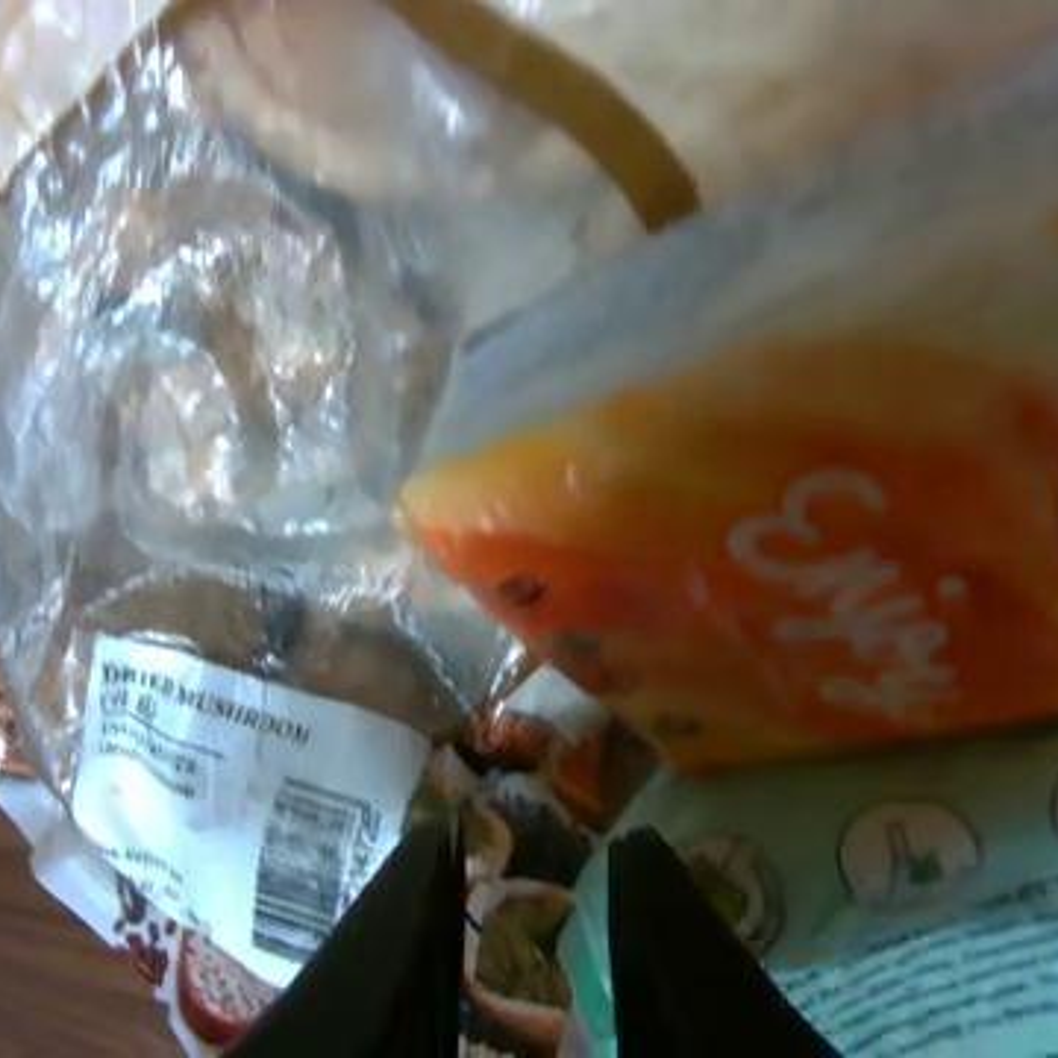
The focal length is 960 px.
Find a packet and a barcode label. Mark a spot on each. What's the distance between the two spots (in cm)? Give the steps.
Packet: pixel (985, 442), depth: about 6.1 cm
Barcode label: pixel (321, 827), depth: about 12.0 cm
Difference across the image: about 7.1 cm
Depth difference = 12.0 - 6.1 = 5.9 cm
Straight-line distance = sqrt(difference across the image^2 + depth difference^2) = sqrt(7.1^2 + 5.9^2) = 9.2 cm
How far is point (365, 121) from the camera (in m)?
0.094
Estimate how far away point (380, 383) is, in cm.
11.4
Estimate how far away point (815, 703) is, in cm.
8.6
